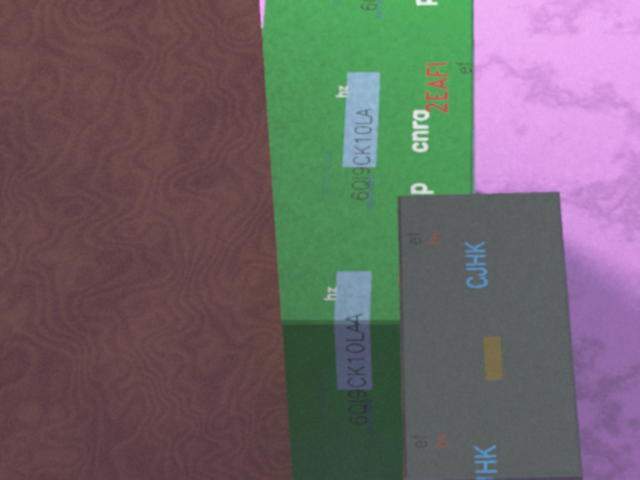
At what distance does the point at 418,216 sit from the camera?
706 mm

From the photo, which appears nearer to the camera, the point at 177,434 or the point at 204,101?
the point at 204,101

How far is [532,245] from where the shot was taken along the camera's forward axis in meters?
0.698

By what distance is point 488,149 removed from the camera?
0.983m

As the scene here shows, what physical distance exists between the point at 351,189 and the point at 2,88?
0.250 meters

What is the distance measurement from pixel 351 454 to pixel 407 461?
17.9 centimetres

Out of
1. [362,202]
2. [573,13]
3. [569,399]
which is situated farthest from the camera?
[573,13]

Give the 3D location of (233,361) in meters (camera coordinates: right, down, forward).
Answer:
(-0.019, 0.027, 0.664)

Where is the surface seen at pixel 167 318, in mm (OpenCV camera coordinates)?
(-33, 17, 648)

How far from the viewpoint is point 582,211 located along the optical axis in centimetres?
95.9

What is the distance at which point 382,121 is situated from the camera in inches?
33.53

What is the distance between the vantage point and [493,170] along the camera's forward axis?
0.975 meters

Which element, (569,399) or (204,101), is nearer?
(204,101)

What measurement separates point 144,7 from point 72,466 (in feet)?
0.412

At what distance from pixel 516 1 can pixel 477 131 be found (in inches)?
2.77

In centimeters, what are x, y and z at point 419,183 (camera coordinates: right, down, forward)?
(2.8, -1.6, 83.1)

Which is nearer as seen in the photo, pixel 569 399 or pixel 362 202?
pixel 569 399

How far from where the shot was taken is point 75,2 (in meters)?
0.584

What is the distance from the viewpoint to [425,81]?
864 mm

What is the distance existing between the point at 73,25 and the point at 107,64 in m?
0.013

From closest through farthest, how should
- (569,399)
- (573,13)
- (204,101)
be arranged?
(204,101)
(569,399)
(573,13)

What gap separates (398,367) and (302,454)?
0.044 m

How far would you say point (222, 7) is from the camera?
0.597 m
